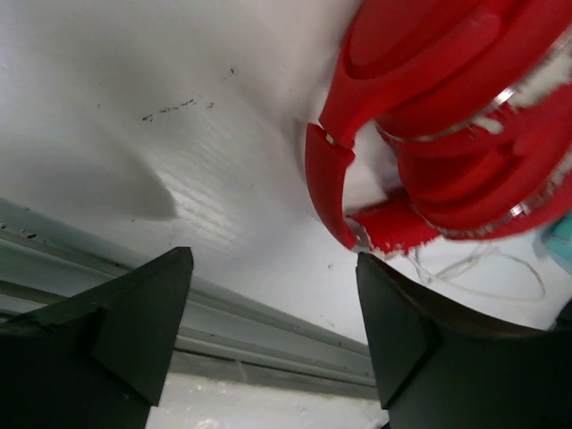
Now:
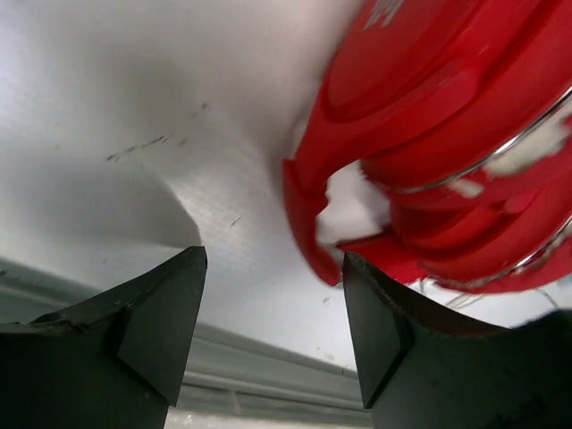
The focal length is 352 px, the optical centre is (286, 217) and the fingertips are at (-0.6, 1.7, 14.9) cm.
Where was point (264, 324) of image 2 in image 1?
[270, 290]
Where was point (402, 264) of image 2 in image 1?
[409, 230]
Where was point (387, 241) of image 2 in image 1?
[393, 208]
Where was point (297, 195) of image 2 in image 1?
[326, 151]
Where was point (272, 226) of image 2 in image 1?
[287, 191]
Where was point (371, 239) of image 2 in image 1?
[377, 208]
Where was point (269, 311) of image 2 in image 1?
[276, 277]
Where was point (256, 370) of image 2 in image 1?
[261, 338]
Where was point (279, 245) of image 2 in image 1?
[291, 211]
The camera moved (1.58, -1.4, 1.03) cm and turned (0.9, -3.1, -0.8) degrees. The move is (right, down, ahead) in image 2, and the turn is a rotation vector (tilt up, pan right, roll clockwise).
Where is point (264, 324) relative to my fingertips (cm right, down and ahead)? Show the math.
In image 1: (270, 290)
Lens distortion: small
Without the rotation = (270, 290) rotated by (-0.9, 3.1, 0.8) degrees = (288, 296)
Shift in y = 296 − 324 = -28 px
Pixels from centre = 296 − 217 = 79 px
Depth = (focal length × move down − pixels from centre × move ahead) ÷ shift = (352 × (-1.4) − 79 × 1.03) ÷ (-28) = (-492.8 − 81.37) ÷ (-28) = -574.17 ÷ (-28) = 20.5 cm
Right of the camera = (x − centre x) × depth ÷ focal length = (264 − 286) × 20.5 ÷ 352 = -1.3 cm
Down from the camera = (y − centre y) × depth ÷ focal length = (324 − 217) × 20.5 ÷ 352 = 6.2 cm
From the fingertips = (right, down, depth) − fingertips = (-1.3, 6.2, 20.5) − (-0.6, 1.7, 14.9) = (-0.7, 4.5, 5.6) cm
If I closed now, would that point be between the fingertips? no
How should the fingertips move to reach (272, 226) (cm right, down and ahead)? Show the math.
In image 1: (287, 191)
Lens distortion: small
Without the rotation = (287, 191) rotated by (-0.9, 3.1, 0.8) degrees = (306, 197)
Shift in x = 306 − 272 = 34 px
Pixels from centre = 306 − 286 = 20 px
Depth = (focal length × move right − pixels from centre × move ahead) ÷ shift = (352 × 1.58 − 20 × 1.03) ÷ 34 = (556.16 − 20.6) ÷ 34 = 535.56 ÷ 34 = 15.8 cm
Right of the camera = (x − centre x) × depth ÷ focal length = (272 − 286) × 15.8 ÷ 352 = -0.6 cm
Down from the camera = (y − centre y) × depth ÷ focal length = (226 − 217) × 15.8 ÷ 352 = 0.4 cm
From the fingertips = (right, down, depth) − fingertips = (-0.6, 0.4, 15.8) − (-0.6, 1.7, 14.9) = (0.0, -1.3, 0.9) cm
If I closed now, would that point be between the fingertips? maybe
